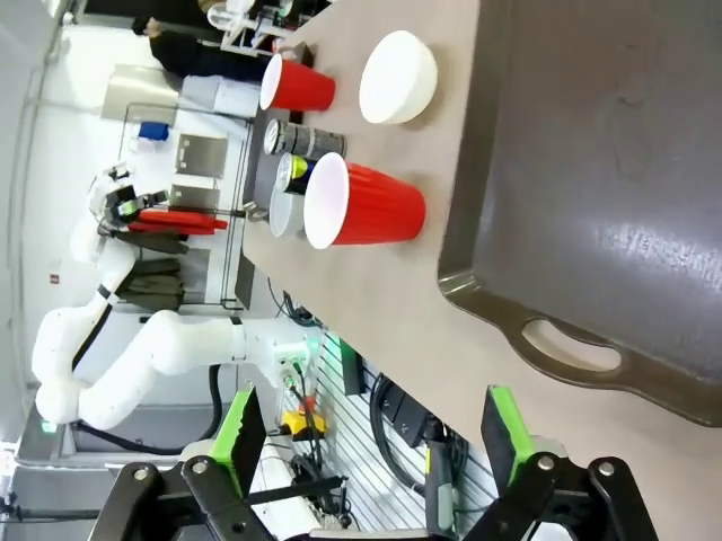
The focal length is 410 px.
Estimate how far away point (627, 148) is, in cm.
23.3
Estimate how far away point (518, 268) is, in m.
0.32
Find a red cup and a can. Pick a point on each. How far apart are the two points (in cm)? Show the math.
Red cup: pixel (354, 203), depth ≈ 38.0 cm
Can: pixel (295, 168), depth ≈ 47.9 cm
Gap across the image ≈ 9.7 cm
Depth gap = 47.9 − 38.0 = 9.9 cm
Straight-line distance = √(gap across the image² + depth gap²) = √(9.7² + 9.9²) = 13.9 cm
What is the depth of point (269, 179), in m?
0.92
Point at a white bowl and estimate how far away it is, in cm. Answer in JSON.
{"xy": [399, 76], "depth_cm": 39.8}
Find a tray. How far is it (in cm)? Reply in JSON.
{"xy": [584, 225], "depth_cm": 26.6}
